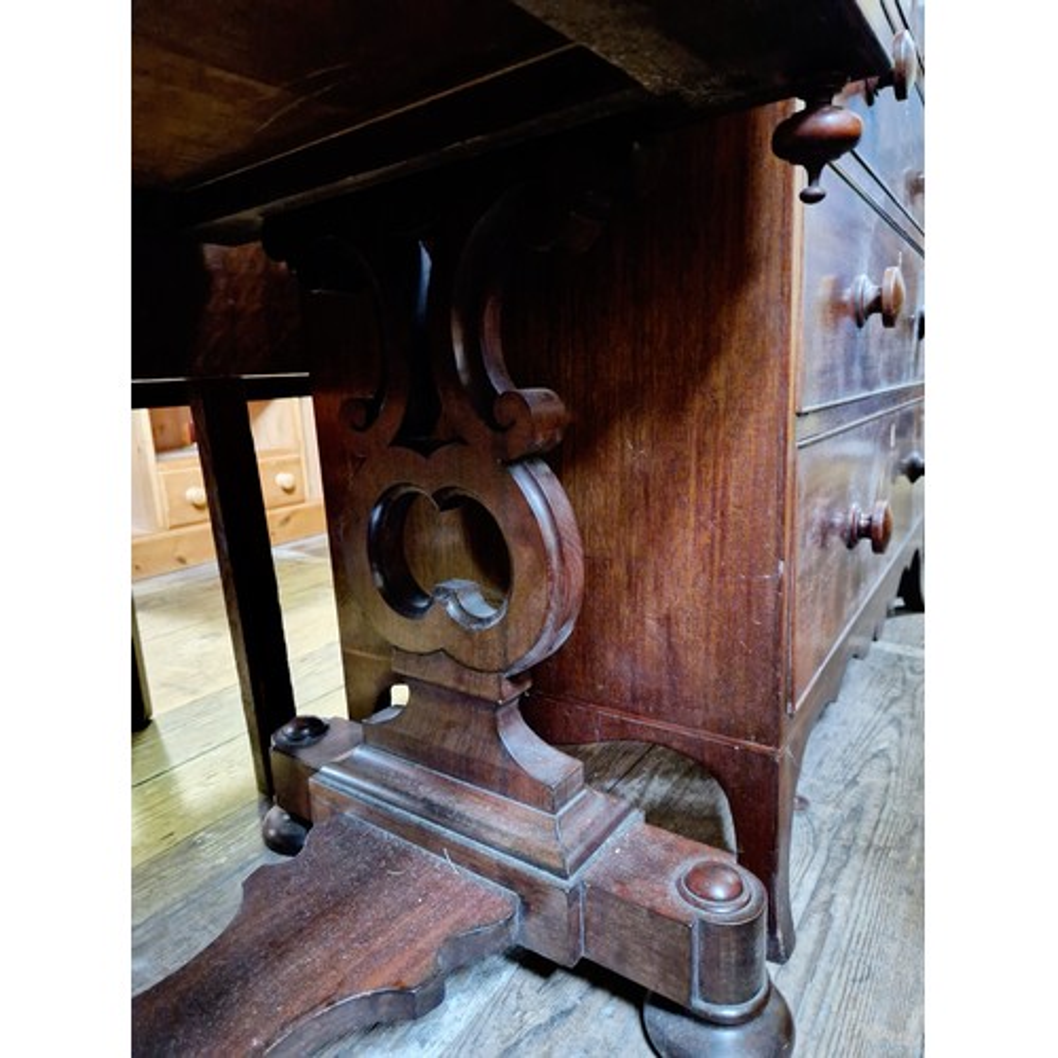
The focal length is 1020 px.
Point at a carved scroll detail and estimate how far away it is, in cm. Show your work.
Position in the image: (441, 434)
Opposite edges: (407, 223), (479, 671)
Apparent size = sqrt((479 - 407)^2 + (671 - 223)^2) = 454 px
Real size: about 38.6 cm
Depth = focal length * real size / apparent size = 1020 * 38.6 / 454 = 86.7 cm
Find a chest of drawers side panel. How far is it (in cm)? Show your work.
Position in the image: (680, 439)
Opposite edges: (667, 724), (699, 128)
Apparent size = sqrt((699 - 667)^2 + (724 - 128)^2) = 597 px
Real size: about 50.3 cm
Depth = focal length * real size / apparent size = 1020 * 50.3 / 597 = 85.9 cm
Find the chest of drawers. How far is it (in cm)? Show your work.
Position in the image: (726, 447)
Opposite edges: (777, 955), (896, 7)
Apparent size = sqrt((896 - 777)^2 + (955 - 7)^2) = 955 px
Real size: about 82.4 cm
Depth = focal length * real size / apparent size = 1020 * 82.4 / 955 = 88.0 cm
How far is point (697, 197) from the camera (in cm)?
81.9
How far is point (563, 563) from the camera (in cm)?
80.8
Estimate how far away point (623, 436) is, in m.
0.895
